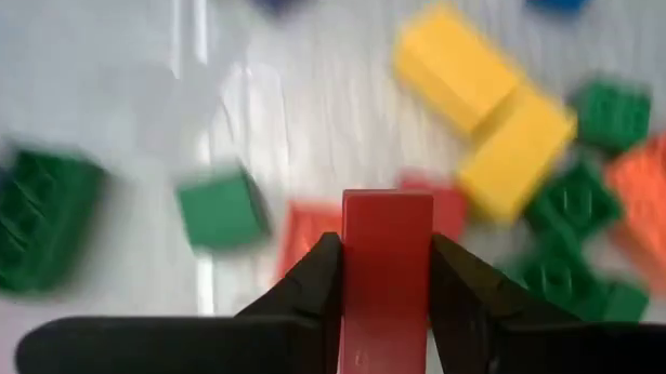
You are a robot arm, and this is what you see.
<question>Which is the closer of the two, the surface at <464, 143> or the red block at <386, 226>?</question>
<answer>the red block at <386, 226></answer>
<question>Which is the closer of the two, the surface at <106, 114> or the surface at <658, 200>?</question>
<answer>the surface at <658, 200></answer>
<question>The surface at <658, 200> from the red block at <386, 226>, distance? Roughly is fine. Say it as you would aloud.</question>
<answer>fifteen centimetres</answer>
